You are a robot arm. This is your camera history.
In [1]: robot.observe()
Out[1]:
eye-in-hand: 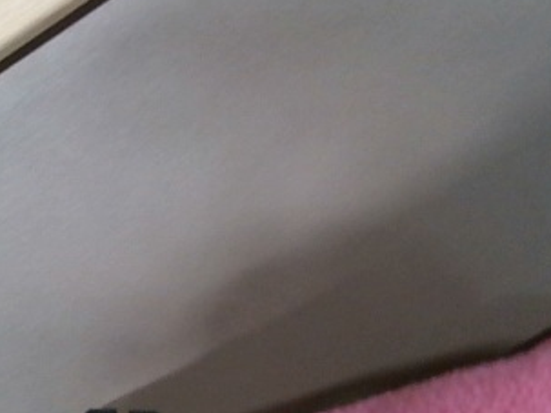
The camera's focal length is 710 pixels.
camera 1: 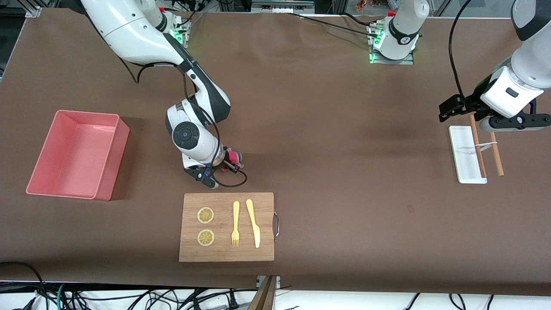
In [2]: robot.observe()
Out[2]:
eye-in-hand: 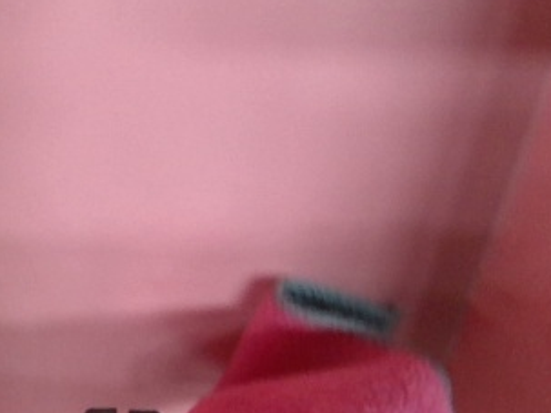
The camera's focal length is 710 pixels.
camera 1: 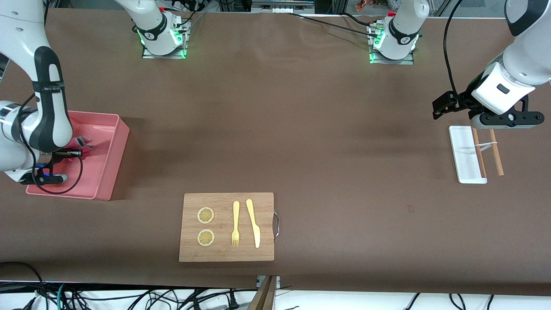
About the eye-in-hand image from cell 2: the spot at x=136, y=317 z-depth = 0.24 meters.
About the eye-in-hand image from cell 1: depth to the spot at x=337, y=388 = 0.20 meters.
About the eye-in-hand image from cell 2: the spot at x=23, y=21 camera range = 0.19 meters.
